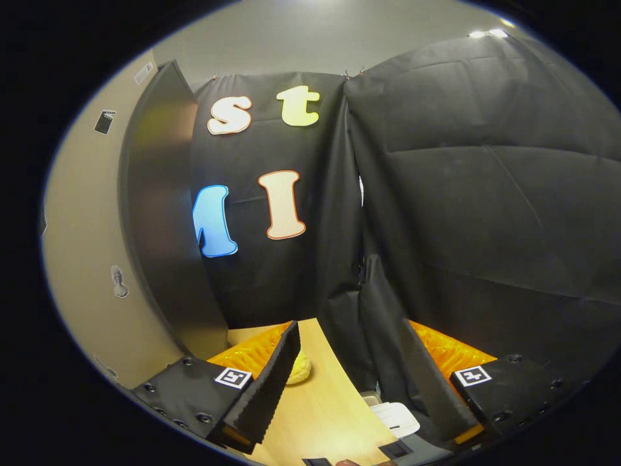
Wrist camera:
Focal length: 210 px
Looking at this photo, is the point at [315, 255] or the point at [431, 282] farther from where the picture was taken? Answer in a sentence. Of the pair the point at [315, 255] and the point at [431, 282], the one farther out is the point at [315, 255].
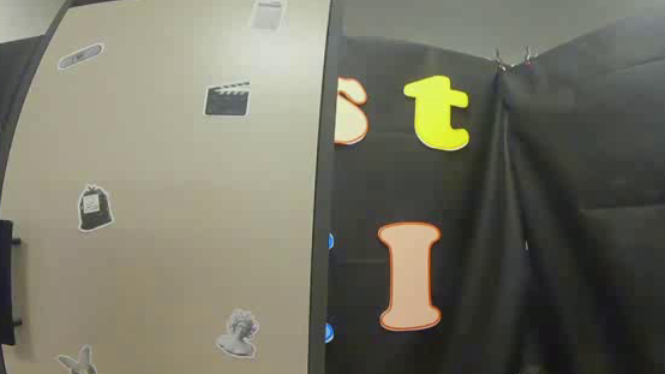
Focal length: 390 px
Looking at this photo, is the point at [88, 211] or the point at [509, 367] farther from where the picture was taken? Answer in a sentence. Of the pair the point at [88, 211] and the point at [509, 367], the one farther out is the point at [509, 367].
